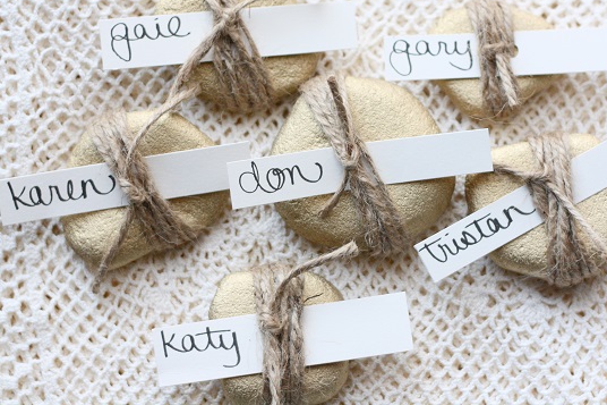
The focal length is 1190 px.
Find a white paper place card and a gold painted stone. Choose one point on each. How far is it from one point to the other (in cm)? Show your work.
White paper place card: pixel (331, 170), depth ≈ 33.8 cm
Gold painted stone: pixel (370, 126), depth ≈ 34.3 cm
Offset across the image ≈ 1.7 cm
Depth offset = 34.3 - 33.8 = 0.5 cm
Total distance = √(offset across the image² + depth offset²) = √(1.7² + 0.5²) = 1.8 cm
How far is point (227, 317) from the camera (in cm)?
33.6
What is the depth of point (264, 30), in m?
0.35
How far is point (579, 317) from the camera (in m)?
0.35
